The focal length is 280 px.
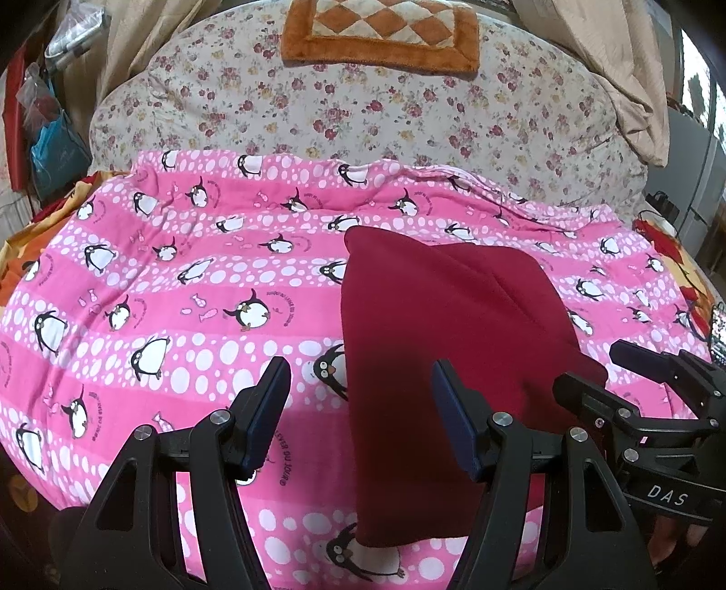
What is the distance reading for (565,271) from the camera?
365 mm

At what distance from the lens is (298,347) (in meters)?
0.228

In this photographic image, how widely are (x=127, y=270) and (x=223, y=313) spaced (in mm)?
204

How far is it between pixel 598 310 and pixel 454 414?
0.367m

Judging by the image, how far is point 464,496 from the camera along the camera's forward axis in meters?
0.117

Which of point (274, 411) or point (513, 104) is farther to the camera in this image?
point (513, 104)

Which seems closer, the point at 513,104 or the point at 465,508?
the point at 465,508

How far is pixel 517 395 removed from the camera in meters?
0.151

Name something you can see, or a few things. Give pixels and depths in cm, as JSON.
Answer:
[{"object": "pink penguin blanket", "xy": [159, 295], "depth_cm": 27.5}]

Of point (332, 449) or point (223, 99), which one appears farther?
point (223, 99)

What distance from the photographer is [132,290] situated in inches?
11.14

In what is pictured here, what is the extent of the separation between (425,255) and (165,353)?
0.245 meters

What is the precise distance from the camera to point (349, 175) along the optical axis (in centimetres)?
42.5

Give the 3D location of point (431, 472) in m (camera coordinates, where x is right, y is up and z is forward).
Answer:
(0.039, -0.095, 0.128)

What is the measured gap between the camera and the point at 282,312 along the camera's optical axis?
25.9 centimetres

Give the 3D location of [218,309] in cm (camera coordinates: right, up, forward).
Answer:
(-14.3, -1.2, 25.9)

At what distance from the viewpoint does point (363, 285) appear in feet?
0.695

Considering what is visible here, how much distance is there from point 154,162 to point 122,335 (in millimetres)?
378
